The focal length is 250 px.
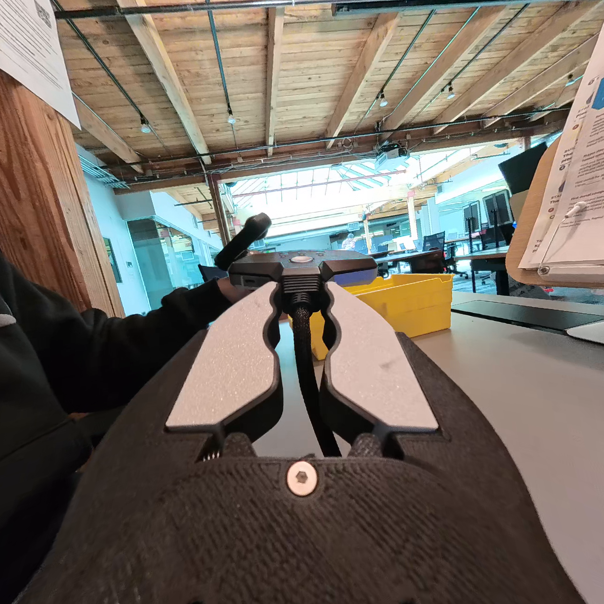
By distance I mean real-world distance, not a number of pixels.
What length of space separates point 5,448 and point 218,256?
0.309 meters

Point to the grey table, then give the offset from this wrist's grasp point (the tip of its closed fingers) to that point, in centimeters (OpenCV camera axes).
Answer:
(522, 408), offset (20.7, 10.8, 9.3)

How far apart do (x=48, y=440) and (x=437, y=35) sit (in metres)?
5.098

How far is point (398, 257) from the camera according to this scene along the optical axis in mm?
3434

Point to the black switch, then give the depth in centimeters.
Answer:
(302, 264), 15.4 centimeters

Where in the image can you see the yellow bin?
(405, 304)

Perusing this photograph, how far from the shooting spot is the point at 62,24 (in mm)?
2316

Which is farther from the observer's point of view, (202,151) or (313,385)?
(202,151)

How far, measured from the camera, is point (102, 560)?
0.040 m

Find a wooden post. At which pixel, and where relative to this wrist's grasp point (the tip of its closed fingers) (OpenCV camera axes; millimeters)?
[36, 202], offset (-705, -255, 527)

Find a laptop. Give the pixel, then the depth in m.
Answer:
[536, 315], 0.468 m

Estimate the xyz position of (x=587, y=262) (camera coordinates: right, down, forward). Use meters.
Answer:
(0.325, -0.045, 0.289)

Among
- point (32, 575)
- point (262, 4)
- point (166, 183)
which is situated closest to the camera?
point (32, 575)

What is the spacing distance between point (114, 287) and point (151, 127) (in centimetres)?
443.2

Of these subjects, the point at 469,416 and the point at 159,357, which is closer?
the point at 469,416

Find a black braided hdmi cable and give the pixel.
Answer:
[305,359]

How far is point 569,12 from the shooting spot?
3133mm

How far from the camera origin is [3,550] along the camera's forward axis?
0.643ft

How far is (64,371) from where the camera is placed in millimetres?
400

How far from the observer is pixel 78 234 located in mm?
739

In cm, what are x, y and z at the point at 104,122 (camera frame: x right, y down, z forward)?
(-282.9, -257.1, 363.7)

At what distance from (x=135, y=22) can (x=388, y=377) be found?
3.495m

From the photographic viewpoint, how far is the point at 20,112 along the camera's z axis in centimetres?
64.3
